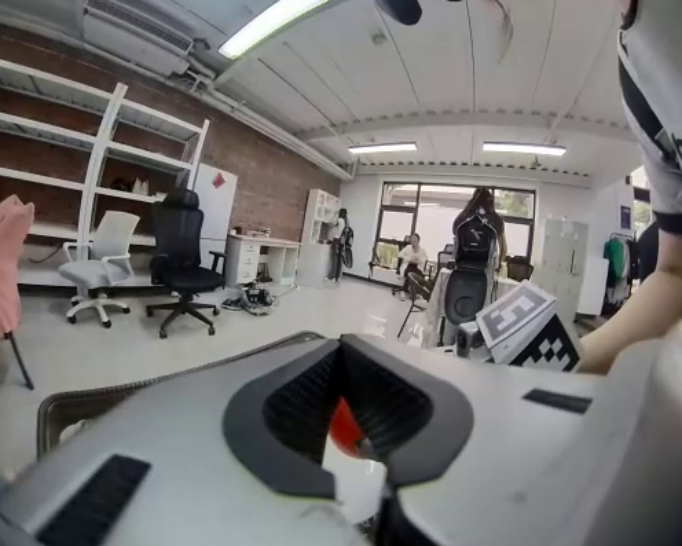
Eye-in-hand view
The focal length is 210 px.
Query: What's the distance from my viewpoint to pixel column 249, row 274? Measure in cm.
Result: about 253.4 cm
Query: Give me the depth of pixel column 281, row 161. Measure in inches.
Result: about 119.4 in
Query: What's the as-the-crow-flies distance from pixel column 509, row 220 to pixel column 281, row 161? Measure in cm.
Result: about 432.7 cm
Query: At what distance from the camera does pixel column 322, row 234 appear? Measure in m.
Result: about 4.191 m
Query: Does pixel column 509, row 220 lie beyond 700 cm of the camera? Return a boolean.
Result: false
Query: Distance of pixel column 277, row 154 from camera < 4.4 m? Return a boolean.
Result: true
